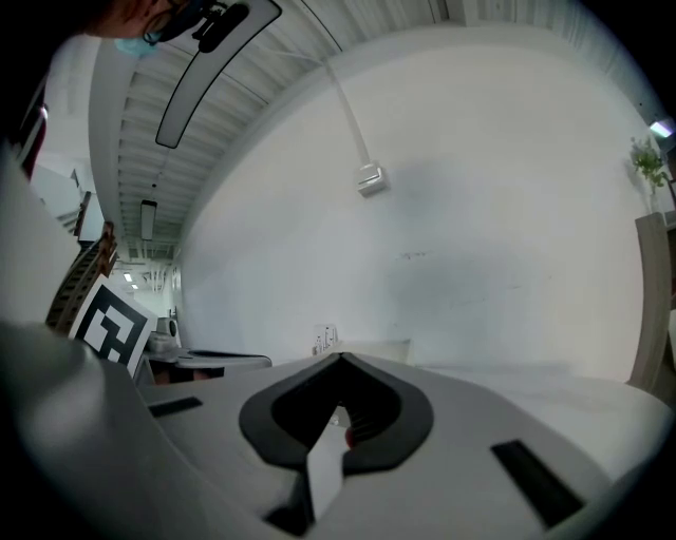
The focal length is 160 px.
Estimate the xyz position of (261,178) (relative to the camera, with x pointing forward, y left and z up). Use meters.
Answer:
(0.751, 0.431, 0.521)

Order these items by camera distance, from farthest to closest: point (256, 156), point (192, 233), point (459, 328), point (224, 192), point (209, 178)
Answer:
point (192, 233) → point (209, 178) → point (224, 192) → point (256, 156) → point (459, 328)

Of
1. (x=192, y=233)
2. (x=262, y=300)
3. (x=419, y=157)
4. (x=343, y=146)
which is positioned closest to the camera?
(x=419, y=157)

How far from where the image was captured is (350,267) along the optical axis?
1.626ft

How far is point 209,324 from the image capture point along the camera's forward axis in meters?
1.177

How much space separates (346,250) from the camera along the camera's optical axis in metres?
0.501

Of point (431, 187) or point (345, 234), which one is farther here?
point (345, 234)

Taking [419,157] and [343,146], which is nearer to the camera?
[419,157]

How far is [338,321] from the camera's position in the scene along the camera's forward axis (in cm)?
51.8

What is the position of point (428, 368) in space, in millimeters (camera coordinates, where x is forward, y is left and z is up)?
(373, -246, -266)

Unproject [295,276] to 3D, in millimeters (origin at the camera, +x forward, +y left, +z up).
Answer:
(612, 175, -14)

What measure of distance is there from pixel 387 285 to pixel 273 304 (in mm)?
509

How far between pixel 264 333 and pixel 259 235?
49.0cm

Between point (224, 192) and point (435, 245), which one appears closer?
point (435, 245)

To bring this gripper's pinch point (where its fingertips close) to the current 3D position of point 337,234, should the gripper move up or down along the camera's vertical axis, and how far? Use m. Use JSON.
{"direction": "up", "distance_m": 0.181}

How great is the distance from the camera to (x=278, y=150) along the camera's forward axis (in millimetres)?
692

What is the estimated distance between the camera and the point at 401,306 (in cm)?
41.8

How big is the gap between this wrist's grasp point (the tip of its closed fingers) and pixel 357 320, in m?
0.393

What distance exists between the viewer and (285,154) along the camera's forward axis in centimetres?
66.0

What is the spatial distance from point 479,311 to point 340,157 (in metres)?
0.652

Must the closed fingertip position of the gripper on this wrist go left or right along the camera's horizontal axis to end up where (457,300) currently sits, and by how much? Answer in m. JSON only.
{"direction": "right", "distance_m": 0.304}

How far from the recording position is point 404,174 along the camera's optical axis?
0.406 metres

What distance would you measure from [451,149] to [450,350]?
56.2 centimetres

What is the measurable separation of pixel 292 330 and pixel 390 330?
399mm

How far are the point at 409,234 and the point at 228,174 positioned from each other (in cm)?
141.4

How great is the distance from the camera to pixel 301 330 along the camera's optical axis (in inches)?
23.57

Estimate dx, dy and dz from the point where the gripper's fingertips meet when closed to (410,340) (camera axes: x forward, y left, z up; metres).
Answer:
(0.297, -0.202, -0.132)
